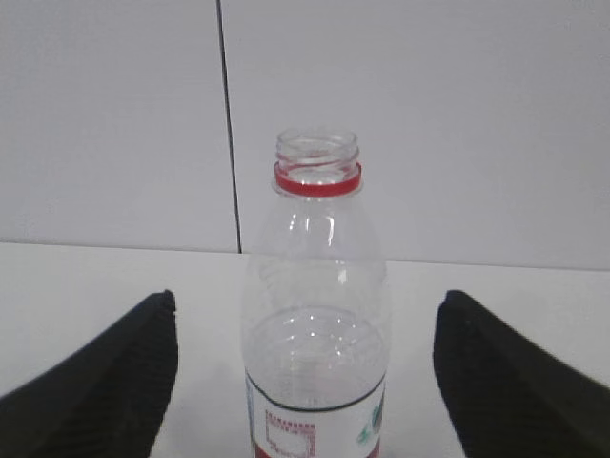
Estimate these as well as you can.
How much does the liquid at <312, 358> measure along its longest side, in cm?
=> Around 5.7cm long.
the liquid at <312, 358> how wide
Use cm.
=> I'd estimate 4.0cm.
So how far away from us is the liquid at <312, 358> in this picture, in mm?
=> The liquid at <312, 358> sits about 175mm away.
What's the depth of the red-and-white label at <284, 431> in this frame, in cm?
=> 18.6cm.
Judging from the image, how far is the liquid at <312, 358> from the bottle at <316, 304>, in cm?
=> Roughly 2.1cm.
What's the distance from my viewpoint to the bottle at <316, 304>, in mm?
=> Approximately 171mm.
